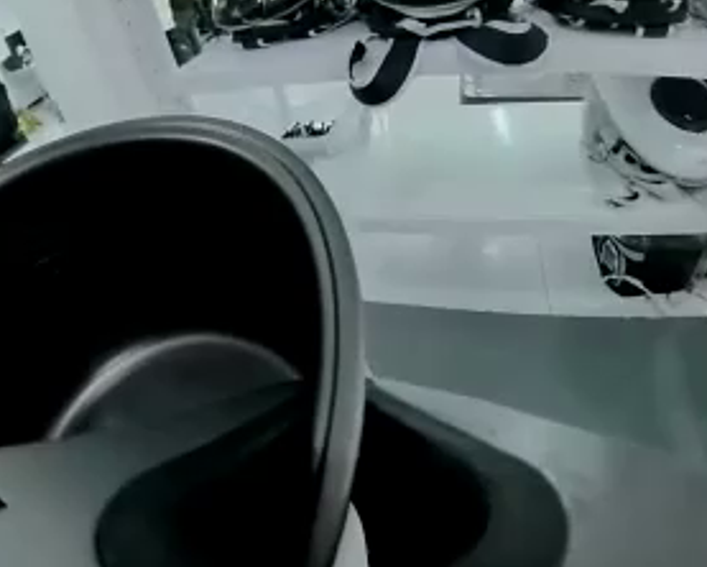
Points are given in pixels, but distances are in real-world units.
<question>What's the straight distance from the spot at pixel <133, 65> over to the spot at pixel <404, 220>?</question>
<answer>0.757 meters.</answer>
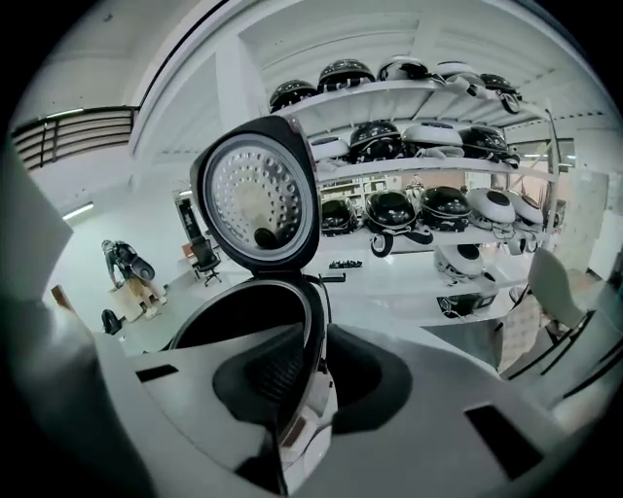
<question>What's the straight distance from the spot at pixel <177, 226> over to the spot at pixel <439, 307>?</question>
<answer>5.442 meters.</answer>
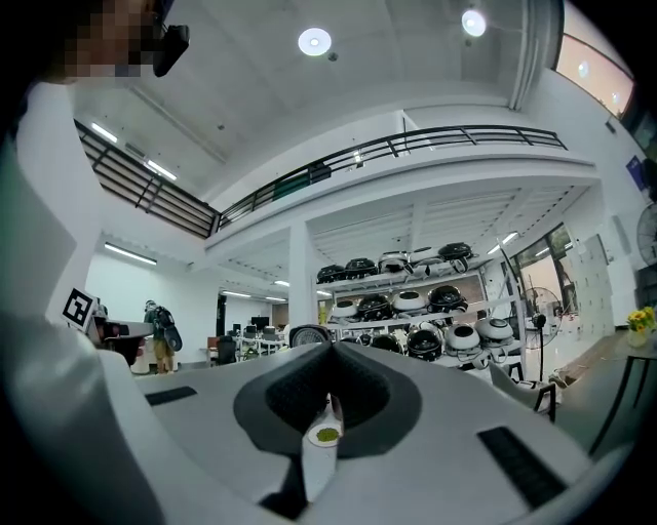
<question>What's the straight distance from the spot at pixel <266, 230> over to the spot at pixel <451, 226>?</question>
<answer>3.267 meters.</answer>
